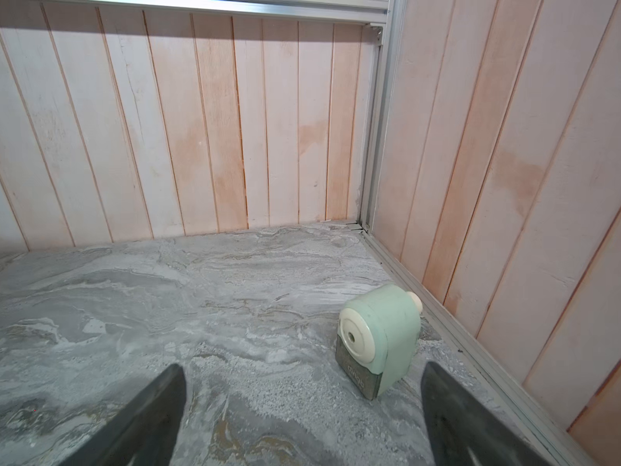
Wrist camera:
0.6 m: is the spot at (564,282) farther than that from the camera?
nope

